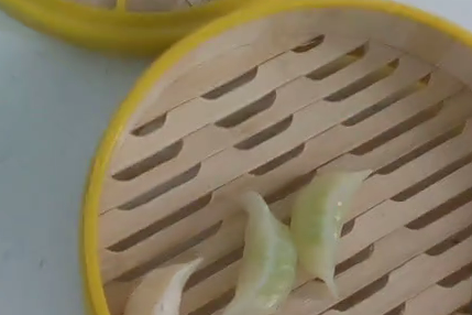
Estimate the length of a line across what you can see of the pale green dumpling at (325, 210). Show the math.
Physical size ~ 4.7 cm
Endpoints: (308, 275), (336, 172)
Apparent size = sqrt((336 - 308)**2 + (275 - 172)**2) = 107 px
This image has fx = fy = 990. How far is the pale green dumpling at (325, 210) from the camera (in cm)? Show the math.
Distance from the camera = focal length * physical size / apparent size = 990 * 4.7 / 107 = 43.5 cm
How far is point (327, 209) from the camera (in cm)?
43.4
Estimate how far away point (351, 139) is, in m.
0.456
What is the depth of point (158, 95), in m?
0.446
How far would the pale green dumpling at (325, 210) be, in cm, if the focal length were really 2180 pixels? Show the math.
Distance from the camera = focal length * physical size / apparent size = 2180 * 4.7 / 107 = 95.8 cm
